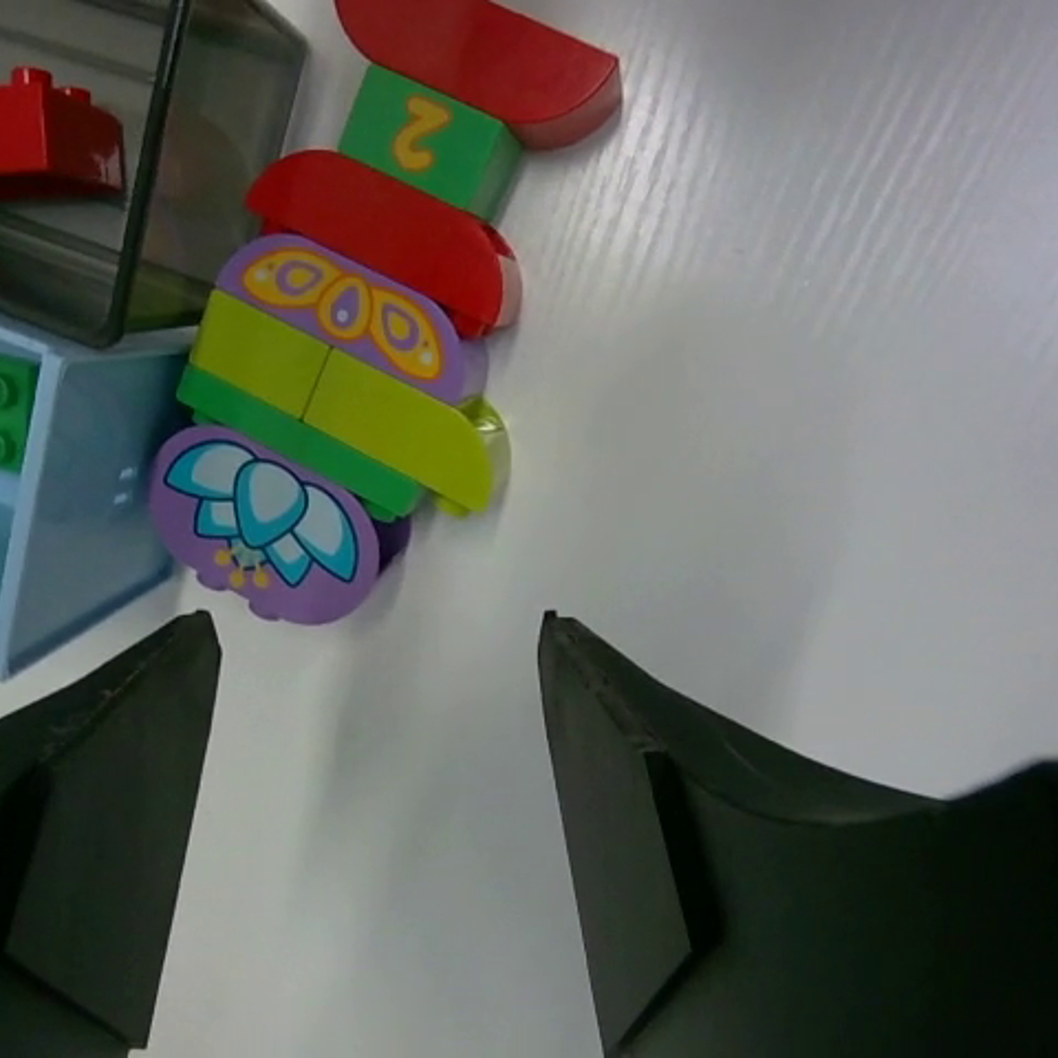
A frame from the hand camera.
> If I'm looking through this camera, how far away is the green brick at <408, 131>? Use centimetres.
About 18.0 cm.
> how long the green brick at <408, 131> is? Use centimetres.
around 3.8 cm
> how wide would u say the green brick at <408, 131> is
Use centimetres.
About 1.8 cm, judging by the image.
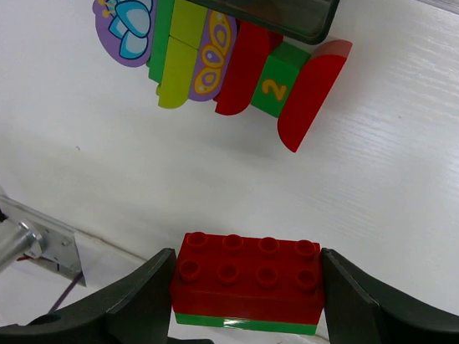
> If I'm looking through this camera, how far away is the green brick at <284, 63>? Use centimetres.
About 17.5 cm.
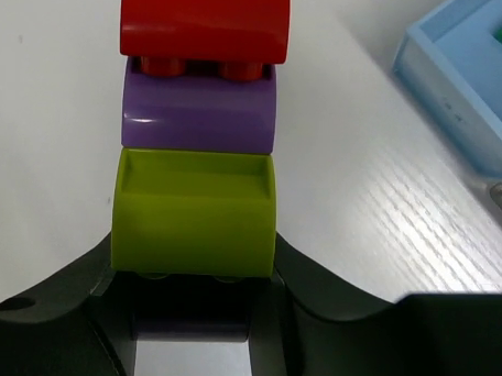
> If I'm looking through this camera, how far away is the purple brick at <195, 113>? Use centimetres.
About 9.1 cm.
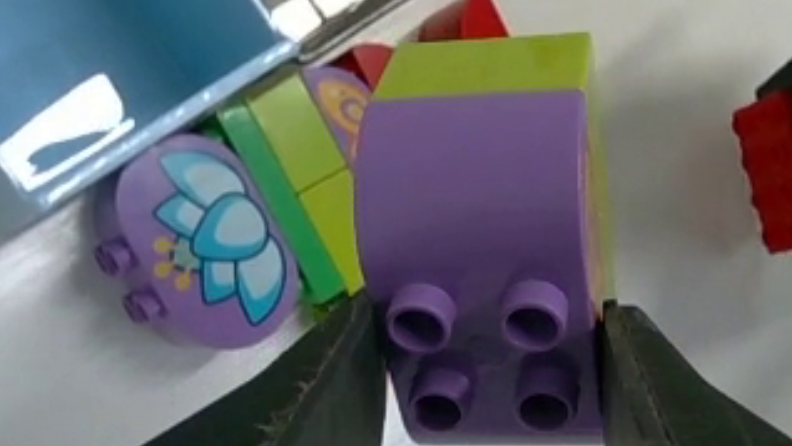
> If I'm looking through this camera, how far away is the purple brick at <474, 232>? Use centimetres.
About 13.3 cm.
